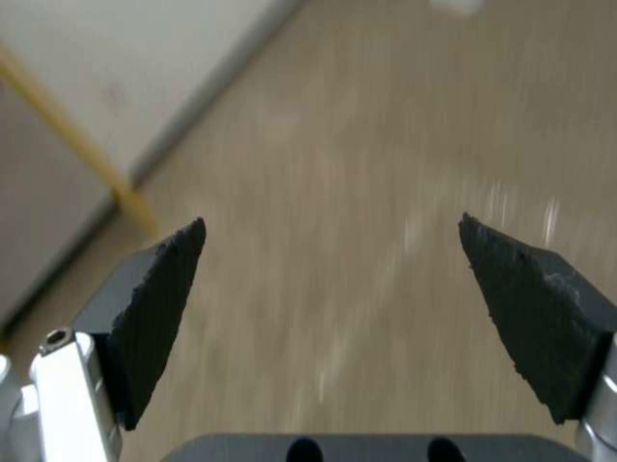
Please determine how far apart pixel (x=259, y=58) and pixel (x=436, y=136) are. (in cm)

121.1 centimeters

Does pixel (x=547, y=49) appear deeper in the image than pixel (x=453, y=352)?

yes

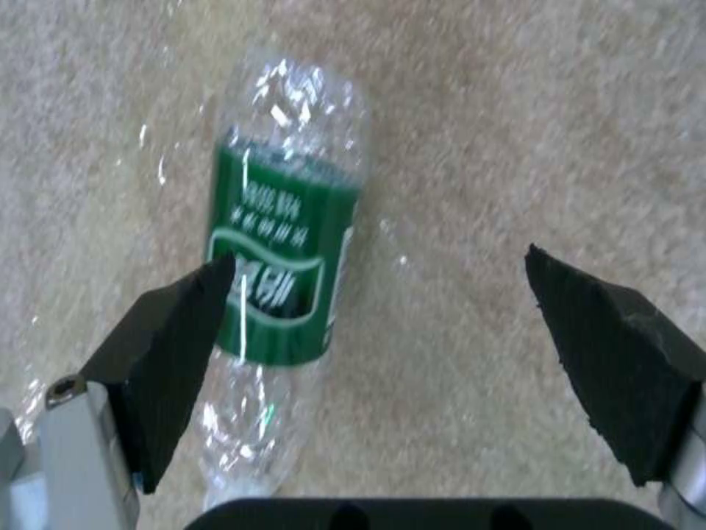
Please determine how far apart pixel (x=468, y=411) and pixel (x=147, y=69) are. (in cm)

23.2 centimeters

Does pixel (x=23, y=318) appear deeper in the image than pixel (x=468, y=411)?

yes

